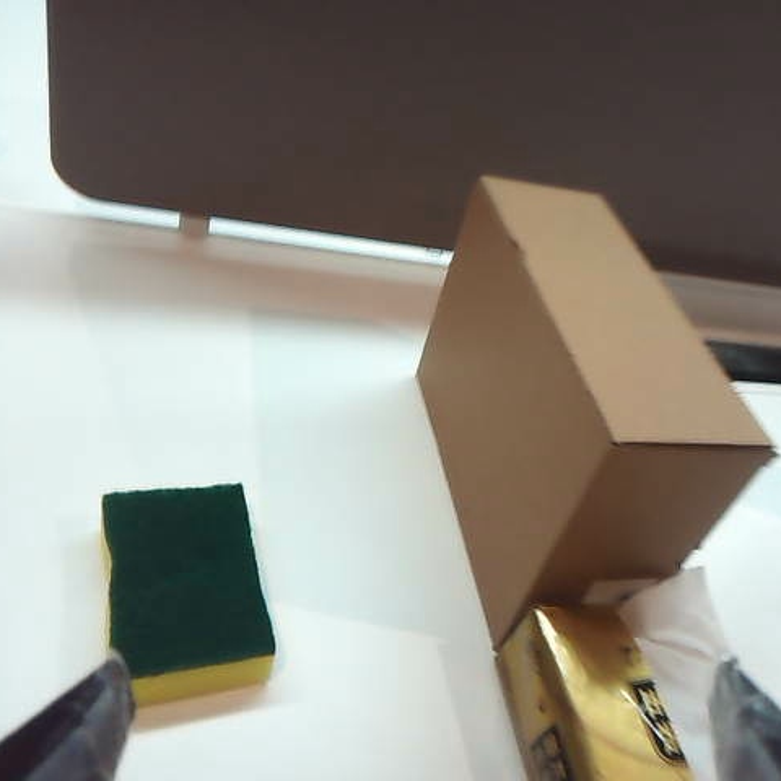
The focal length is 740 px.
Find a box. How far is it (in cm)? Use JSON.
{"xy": [584, 392], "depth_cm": 33.7}
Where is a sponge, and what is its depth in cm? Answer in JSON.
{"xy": [187, 588], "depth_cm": 35.5}
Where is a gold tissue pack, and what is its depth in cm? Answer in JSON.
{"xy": [591, 710], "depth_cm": 34.5}
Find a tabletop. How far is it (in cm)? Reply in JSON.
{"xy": [331, 441], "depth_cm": 49.6}
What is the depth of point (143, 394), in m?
0.473
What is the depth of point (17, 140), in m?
0.633
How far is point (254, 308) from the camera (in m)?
0.573
